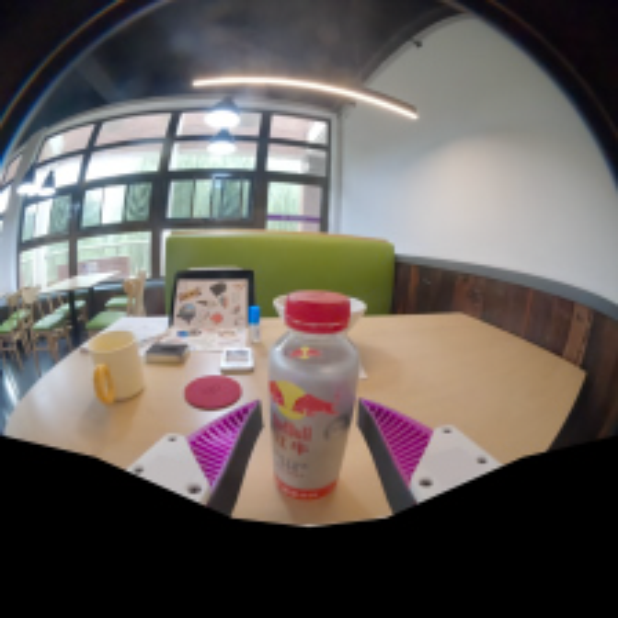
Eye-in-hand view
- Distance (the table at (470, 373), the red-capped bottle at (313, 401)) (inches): 16.6
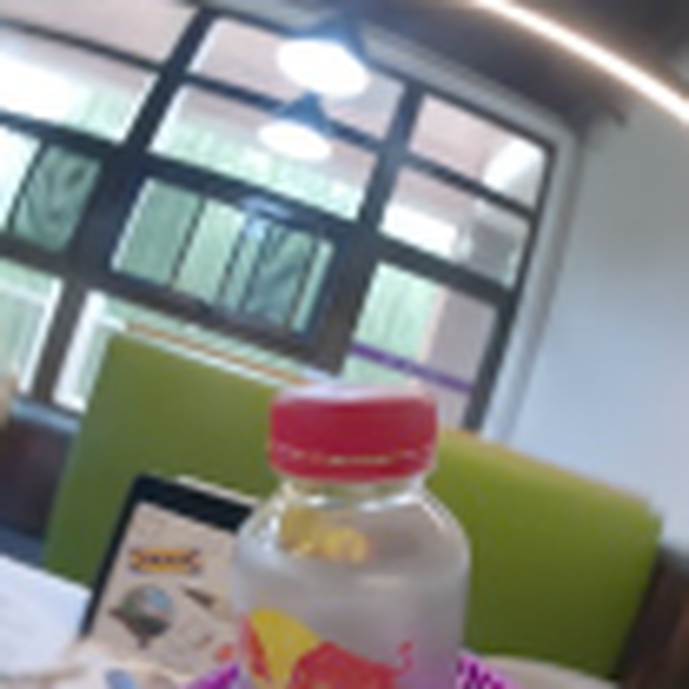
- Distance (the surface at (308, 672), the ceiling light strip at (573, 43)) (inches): 44.4
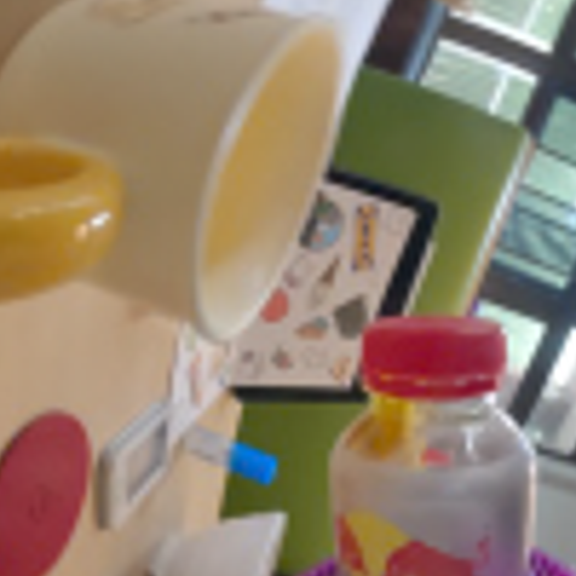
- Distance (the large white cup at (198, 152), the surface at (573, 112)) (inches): 117.6
